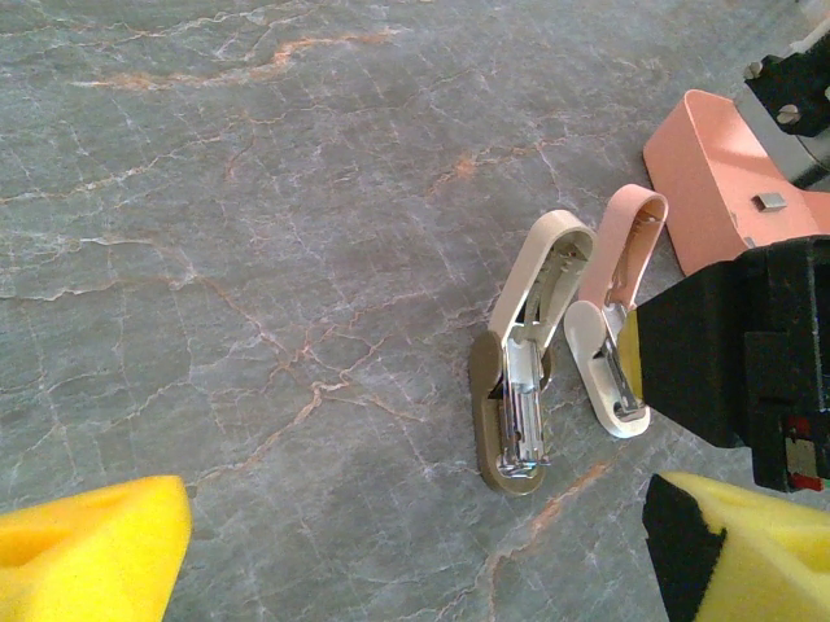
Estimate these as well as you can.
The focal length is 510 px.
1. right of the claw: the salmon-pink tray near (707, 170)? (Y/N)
Y
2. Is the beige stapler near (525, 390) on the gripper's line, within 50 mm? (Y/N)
N
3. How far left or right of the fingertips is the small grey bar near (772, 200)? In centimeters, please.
26.4 cm right
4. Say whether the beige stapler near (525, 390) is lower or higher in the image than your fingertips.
higher
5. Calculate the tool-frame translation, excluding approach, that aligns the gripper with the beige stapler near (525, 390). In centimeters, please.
4.5 cm right, 4.8 cm down
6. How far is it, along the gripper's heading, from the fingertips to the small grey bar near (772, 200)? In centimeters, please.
30.9 cm
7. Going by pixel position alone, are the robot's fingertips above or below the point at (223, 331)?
below
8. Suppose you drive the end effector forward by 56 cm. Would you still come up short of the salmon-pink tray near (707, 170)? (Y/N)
N
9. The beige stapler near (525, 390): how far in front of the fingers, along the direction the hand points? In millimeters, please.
106 mm
